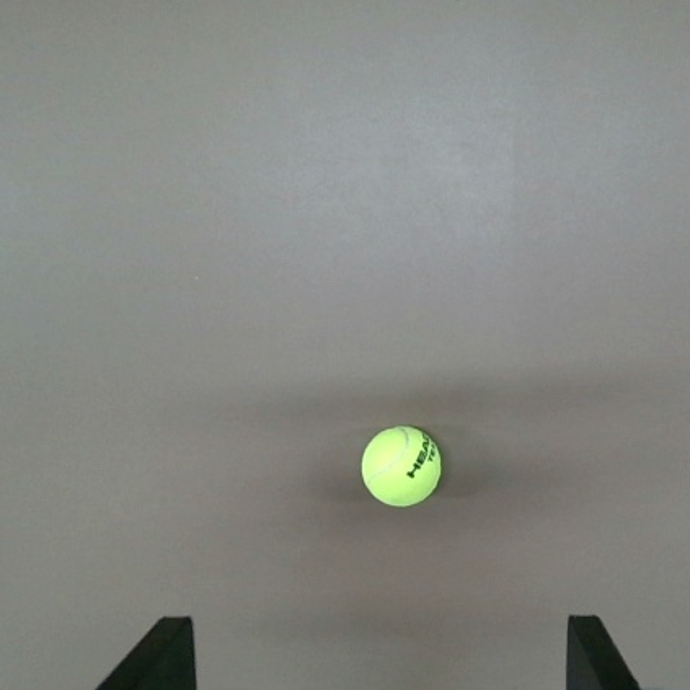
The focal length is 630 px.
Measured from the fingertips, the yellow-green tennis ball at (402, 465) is 31.3 cm away.
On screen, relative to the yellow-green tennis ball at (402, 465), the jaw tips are lower.
